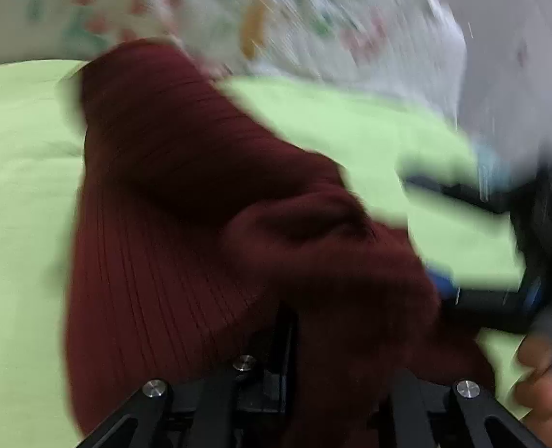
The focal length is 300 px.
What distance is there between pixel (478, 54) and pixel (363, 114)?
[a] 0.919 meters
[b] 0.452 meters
a
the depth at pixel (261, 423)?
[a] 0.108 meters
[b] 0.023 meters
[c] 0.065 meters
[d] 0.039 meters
c
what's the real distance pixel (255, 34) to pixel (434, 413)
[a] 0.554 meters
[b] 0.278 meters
a
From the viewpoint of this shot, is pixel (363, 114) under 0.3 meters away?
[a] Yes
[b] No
b
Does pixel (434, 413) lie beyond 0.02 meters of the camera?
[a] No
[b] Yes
b
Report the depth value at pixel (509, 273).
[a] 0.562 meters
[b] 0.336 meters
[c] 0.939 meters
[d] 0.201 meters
b
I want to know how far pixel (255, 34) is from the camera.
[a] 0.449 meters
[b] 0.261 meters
a
